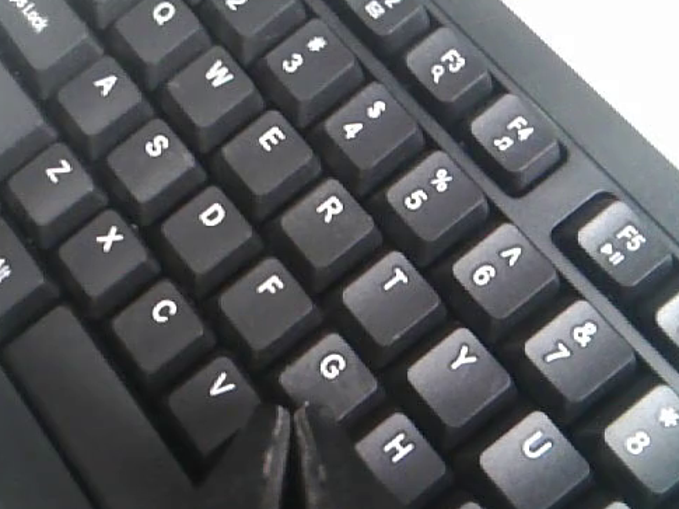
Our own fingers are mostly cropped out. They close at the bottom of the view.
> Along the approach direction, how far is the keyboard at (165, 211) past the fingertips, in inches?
The fingertips would draw even with the keyboard at (165, 211) after a forward move of 1.4 in.
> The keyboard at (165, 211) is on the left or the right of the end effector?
Measured against the claw, the keyboard at (165, 211) lies left.
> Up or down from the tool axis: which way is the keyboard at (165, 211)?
In the gripper frame, pointing straight at the keyboard at (165, 211) requires the gripper to move up.
